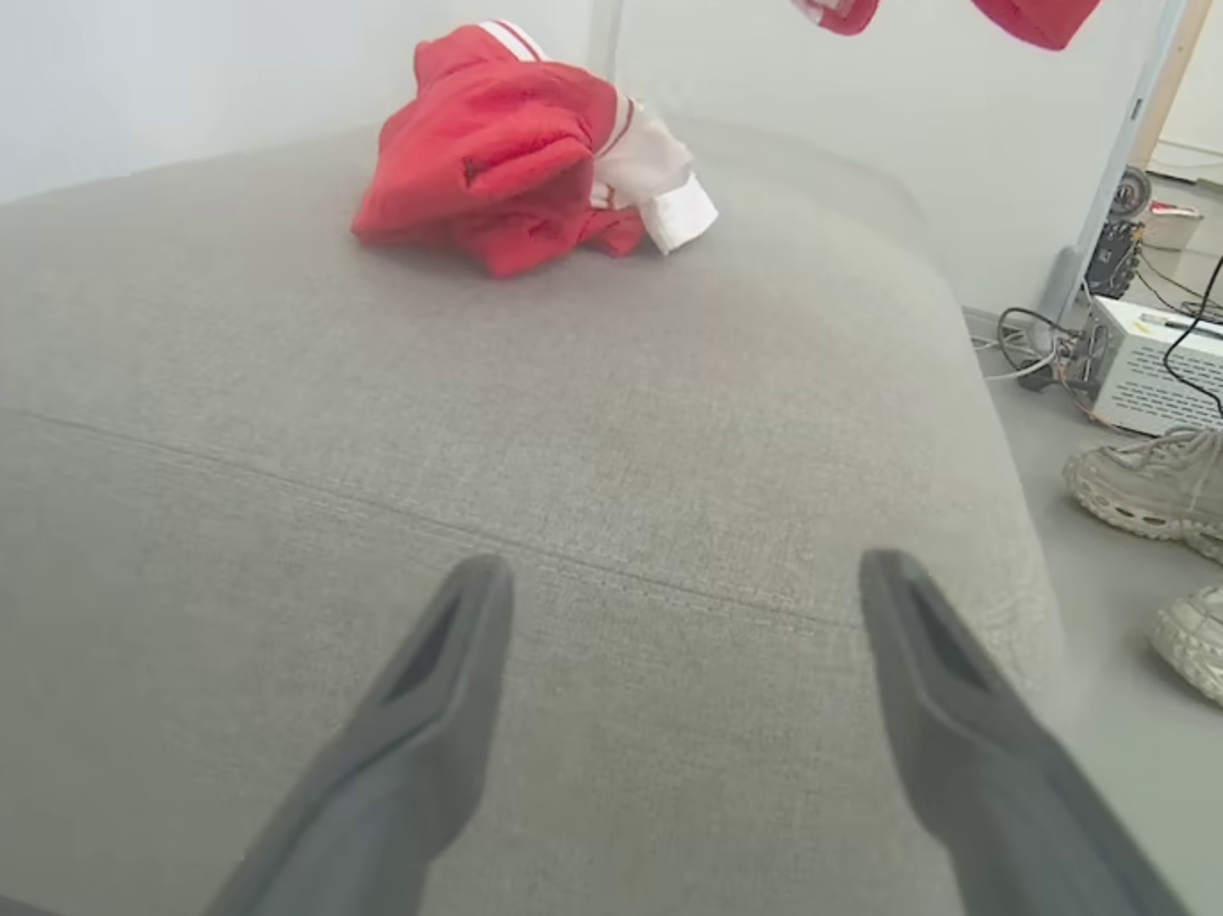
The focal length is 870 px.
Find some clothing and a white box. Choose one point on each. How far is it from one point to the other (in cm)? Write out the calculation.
Clothing: at (530, 166), depth ≈ 33.3 cm
White box: at (1116, 371), depth ≈ 138.7 cm
Gap in the image plane ≈ 73.3 cm
Depth gap = 138.7 - 33.3 = 105.4 cm
Distance = sqrt(gap in the image plane^2 + depth gap^2) = sqrt(73.3^2 + 105.4^2) = 128.4 cm
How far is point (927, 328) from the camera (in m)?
0.478
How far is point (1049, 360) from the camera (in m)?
1.588
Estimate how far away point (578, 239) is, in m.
0.418
